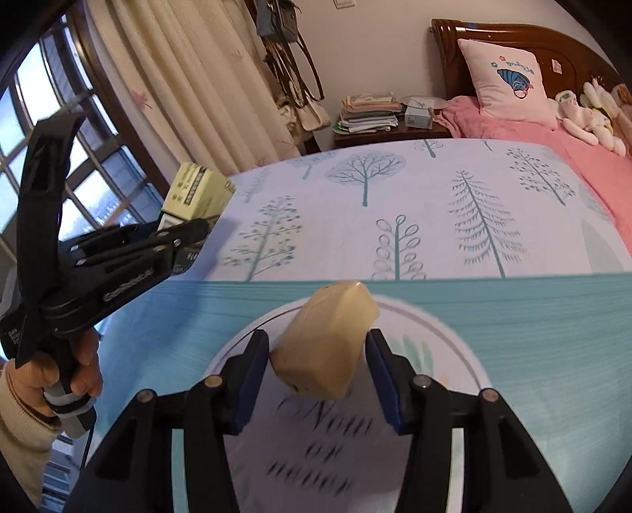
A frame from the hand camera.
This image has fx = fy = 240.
**Question:** Tell me how far into the scene point (386,281) sits, measured from the camera. In cm, please. Just the number.
**Answer:** 16.2

**Question:** Checking: how far is the tan paper box seen at (326,339) from my camera right now? In cm, please. Just the number.
**Answer:** 10.0

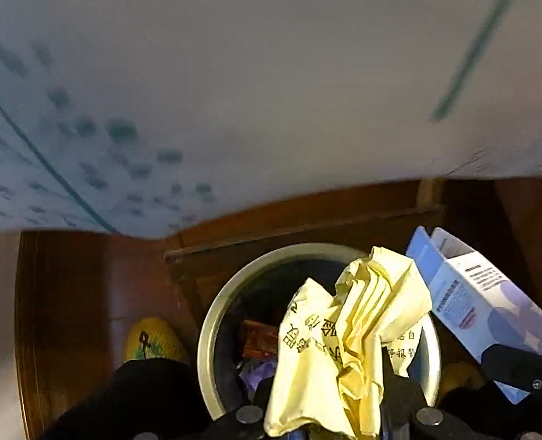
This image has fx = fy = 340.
**Question:** Tell me how far into the scene the carton seen at (479,306) sits, measured from the camera. In cm, please. Just the number.
**Answer:** 14.4

**Question:** Checking: how far is the round trash bin seen at (210,334) from my camera right now? In cm, please. Just the number.
**Answer:** 29.5

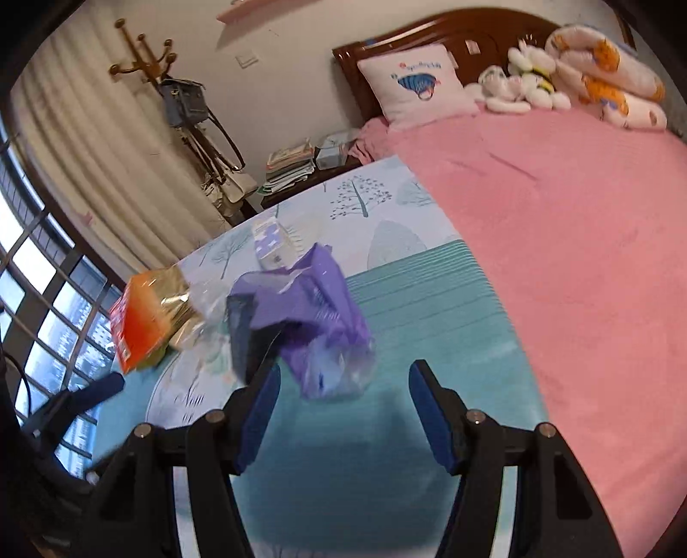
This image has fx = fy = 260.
**Question:** Tell me how far into the scene the purple bag seen at (318,317) sits, measured from the camera. In cm, please. Just the number.
**Answer:** 16.1

**Question:** Checking: how far is point (482,347) from my camera right now? In cm, please. Just the number.
**Answer:** 15.5

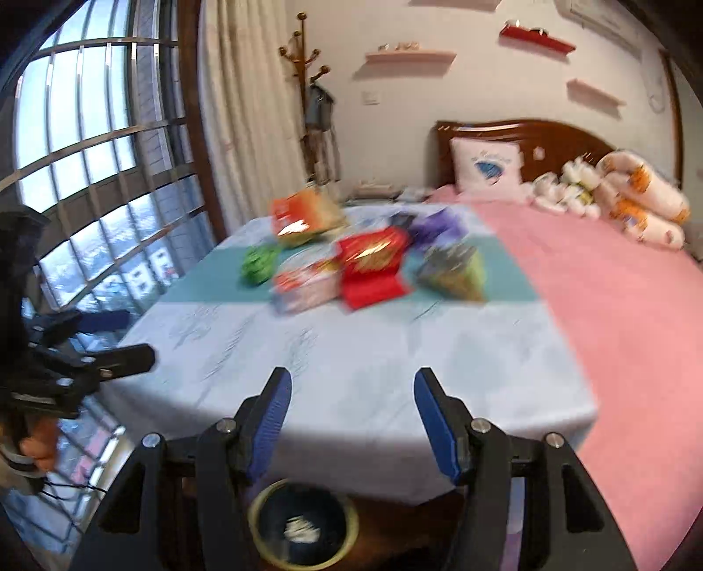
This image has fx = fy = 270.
**Question:** Tell me how far into the scene point (405,198) sits, measured from the camera. In cm, please. Just the number.
**Answer:** 121.5

**Question:** Checking: how far is the bin seen at (303,524) from my camera right now? In cm, please. Just the number.
**Answer:** 57.4

